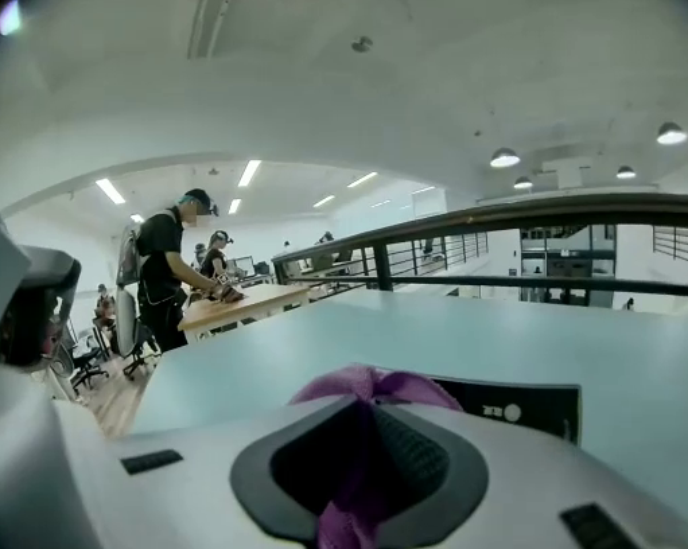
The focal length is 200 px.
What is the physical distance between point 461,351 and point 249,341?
20.20 inches

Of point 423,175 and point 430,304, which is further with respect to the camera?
point 423,175

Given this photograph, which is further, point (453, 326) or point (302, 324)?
point (302, 324)

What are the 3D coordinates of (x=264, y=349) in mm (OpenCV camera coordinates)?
(-192, 175, 453)

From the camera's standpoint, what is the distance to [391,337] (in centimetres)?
40.7

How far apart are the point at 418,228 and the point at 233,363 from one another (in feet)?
2.367

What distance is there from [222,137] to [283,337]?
7.128ft

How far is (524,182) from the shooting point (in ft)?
12.440

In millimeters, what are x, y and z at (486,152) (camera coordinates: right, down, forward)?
(2994, -2725, 3461)

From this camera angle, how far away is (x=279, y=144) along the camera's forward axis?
2030 millimetres

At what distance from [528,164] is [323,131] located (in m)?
4.955

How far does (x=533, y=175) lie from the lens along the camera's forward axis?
3638mm

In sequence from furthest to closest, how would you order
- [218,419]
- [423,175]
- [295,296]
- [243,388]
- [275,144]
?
[423,175] > [275,144] > [295,296] > [243,388] > [218,419]

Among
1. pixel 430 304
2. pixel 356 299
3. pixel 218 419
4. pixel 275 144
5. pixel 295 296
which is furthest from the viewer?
pixel 275 144

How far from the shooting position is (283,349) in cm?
43.6

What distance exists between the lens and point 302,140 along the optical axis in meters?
2.160

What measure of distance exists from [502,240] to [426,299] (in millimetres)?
6924

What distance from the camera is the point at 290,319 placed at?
65.7 centimetres

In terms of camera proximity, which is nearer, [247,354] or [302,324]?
[247,354]

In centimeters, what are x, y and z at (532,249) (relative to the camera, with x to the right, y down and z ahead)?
(581.4, -91.3, 481.2)

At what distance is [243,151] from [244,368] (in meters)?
2.213

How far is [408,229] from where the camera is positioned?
2.517 ft

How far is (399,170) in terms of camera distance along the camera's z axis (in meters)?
3.090
